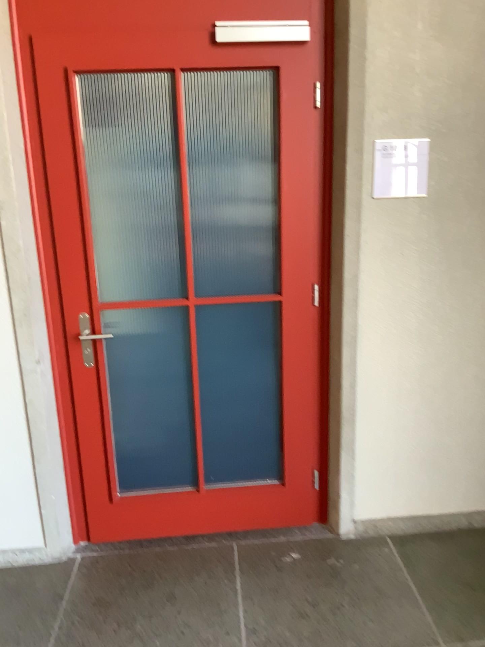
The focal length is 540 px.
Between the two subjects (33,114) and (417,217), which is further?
(417,217)

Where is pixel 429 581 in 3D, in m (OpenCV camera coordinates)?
(0.75, 1.06, 2.15)

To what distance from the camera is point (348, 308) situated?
2207 millimetres

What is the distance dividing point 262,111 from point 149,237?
4.07 feet

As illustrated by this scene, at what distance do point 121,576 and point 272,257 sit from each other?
147 centimetres

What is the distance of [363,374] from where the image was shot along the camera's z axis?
7.49ft

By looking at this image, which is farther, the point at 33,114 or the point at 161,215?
the point at 161,215

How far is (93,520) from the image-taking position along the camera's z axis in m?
2.43

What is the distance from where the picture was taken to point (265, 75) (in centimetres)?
203

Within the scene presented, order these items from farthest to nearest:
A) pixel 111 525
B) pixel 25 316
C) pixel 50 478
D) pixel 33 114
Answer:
pixel 111 525 → pixel 50 478 → pixel 25 316 → pixel 33 114

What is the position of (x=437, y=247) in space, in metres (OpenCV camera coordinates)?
(0.79, -0.28, 2.18)

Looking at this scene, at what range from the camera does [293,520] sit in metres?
2.50

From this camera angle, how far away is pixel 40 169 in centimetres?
200

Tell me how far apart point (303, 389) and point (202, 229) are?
811 mm

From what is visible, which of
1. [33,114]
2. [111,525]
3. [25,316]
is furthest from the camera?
[111,525]

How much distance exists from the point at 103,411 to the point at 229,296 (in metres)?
0.73

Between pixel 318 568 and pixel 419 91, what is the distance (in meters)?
1.95

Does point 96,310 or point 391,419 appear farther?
point 391,419

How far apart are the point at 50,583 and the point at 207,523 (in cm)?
70

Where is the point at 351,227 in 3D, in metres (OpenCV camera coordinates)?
(0.43, -0.35, 2.13)

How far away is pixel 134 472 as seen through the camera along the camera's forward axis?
2.42 meters

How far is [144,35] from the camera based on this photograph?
6.44 feet

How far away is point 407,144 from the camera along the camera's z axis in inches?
81.4
